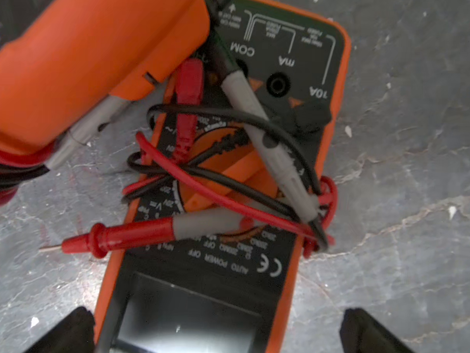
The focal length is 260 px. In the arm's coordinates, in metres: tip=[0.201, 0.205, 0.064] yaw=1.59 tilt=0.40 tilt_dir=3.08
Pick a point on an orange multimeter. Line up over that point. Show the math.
Orange multimeter: pixel (194, 299)
Where the gripper would land: (224, 297)
Error right in the image ≈ -0.012 m
Error up in the image ≈ -0.001 m
Image right, in the arm's axes = (cos(yaw), sin(yaw)) = (cos(1.59), sin(1.59)) = (-0.019, 1.000)
Image up, in the arm's axes = (-sin(yaw), cos(yaw)) = (-1.000, -0.019)
Move = error right × image right + error up × image up = -0.012 × (-0.019, 1.000) + (-0.001) × (-1.000, -0.019) = (0.001, -0.012) m
Target = tip + move = (0.201, 0.205) + (0.001, -0.012) = (0.202, 0.193) m
Distance to move = √(0.001² + (-0.012)²) = 0.012 m
Lined up before moving (within 0.02 m)? 0.012 < 0.02, so yes
